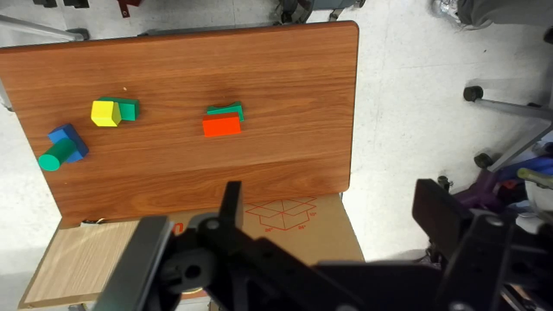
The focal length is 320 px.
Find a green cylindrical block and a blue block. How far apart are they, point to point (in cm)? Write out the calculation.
Green cylindrical block: at (56, 154), depth ≈ 48.1 cm
Blue block: at (64, 132), depth ≈ 52.3 cm
Gap in the image plane ≈ 4.1 cm
Depth gap = 52.3 - 48.1 = 4.2 cm
Distance = sqrt(gap in the image plane^2 + depth gap^2) = sqrt(4.1^2 + 4.2^2) = 5.9 cm
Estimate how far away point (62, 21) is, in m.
1.138
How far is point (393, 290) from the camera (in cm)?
8.5
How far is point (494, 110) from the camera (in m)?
1.510
